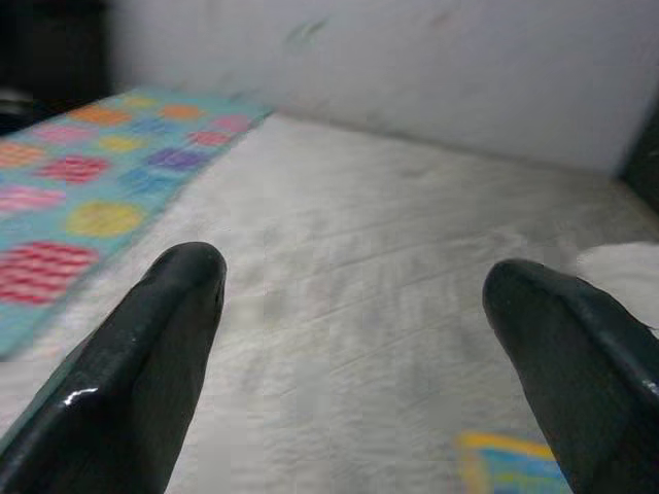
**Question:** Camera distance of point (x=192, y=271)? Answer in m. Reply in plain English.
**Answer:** Along the camera's viewing axis, point (x=192, y=271) is 0.086 metres out.

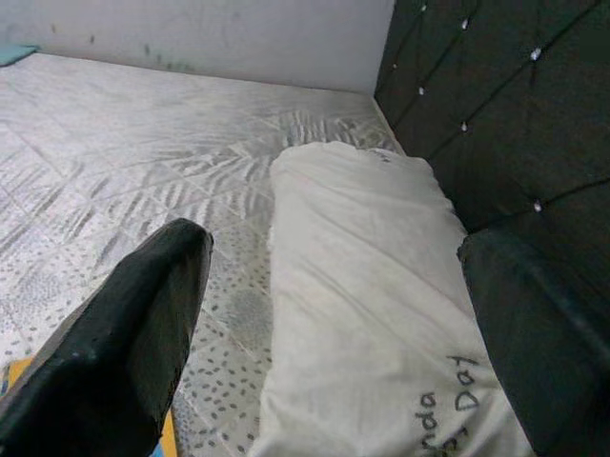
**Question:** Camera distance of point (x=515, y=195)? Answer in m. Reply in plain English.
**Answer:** Along the camera's viewing axis, point (x=515, y=195) is 0.659 metres out.

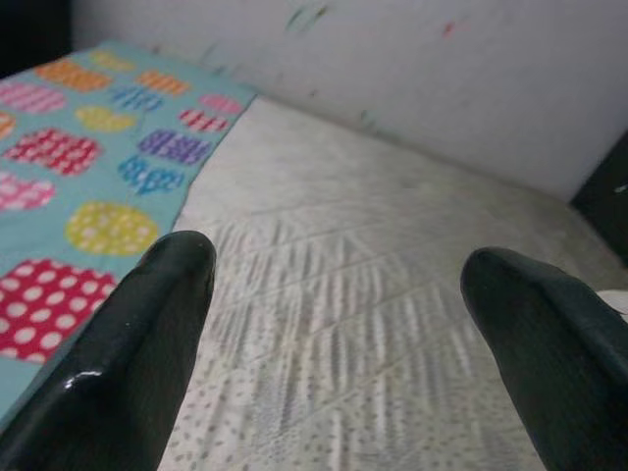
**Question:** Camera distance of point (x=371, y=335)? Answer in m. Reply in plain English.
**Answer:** Along the camera's viewing axis, point (x=371, y=335) is 0.625 metres out.

